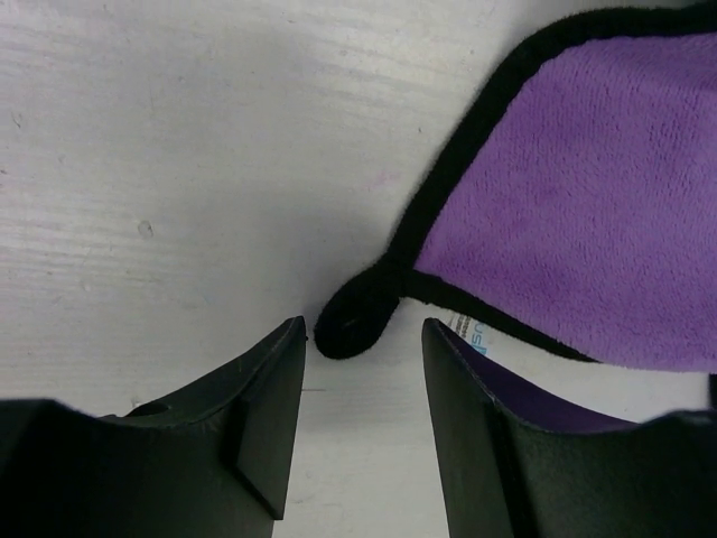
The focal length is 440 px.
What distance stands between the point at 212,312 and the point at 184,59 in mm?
78

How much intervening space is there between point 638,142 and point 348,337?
0.123 metres

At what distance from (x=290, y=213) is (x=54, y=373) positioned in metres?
0.096

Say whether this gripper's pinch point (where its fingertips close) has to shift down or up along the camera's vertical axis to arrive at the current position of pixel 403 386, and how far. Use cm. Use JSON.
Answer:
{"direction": "down", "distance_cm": 2.7}

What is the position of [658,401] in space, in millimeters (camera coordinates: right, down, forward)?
(146, 63, 218)

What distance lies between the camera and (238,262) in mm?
145

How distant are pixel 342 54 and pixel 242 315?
9.0 centimetres

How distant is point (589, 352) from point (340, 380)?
0.097 m

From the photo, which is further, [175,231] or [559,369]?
[559,369]

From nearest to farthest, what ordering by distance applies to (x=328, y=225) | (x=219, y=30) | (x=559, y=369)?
1. (x=219, y=30)
2. (x=328, y=225)
3. (x=559, y=369)

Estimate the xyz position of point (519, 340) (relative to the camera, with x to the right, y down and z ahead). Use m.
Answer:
(0.063, 0.027, 0.183)

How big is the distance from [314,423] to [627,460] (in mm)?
151

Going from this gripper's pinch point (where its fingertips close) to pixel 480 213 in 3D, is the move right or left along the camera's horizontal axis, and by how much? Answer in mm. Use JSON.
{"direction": "right", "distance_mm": 41}

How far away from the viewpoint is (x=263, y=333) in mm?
157

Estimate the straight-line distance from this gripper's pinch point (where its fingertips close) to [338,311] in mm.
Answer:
11

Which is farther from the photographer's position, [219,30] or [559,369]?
[559,369]

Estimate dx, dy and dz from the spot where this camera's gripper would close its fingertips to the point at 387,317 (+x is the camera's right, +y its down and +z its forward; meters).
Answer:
(0.008, -0.003, 0.008)

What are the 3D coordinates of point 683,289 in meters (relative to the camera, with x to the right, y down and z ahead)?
(0.125, 0.005, 0.172)

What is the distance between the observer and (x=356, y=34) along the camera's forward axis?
126 mm

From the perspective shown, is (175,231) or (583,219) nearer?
(175,231)

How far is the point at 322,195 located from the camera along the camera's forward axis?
5.61 inches

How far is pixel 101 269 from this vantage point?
136mm

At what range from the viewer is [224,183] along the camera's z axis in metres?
0.134

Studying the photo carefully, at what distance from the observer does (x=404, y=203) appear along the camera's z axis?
0.491 ft

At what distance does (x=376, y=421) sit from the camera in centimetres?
18.4

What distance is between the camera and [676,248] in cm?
17.2

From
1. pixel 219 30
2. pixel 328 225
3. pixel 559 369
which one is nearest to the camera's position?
pixel 219 30
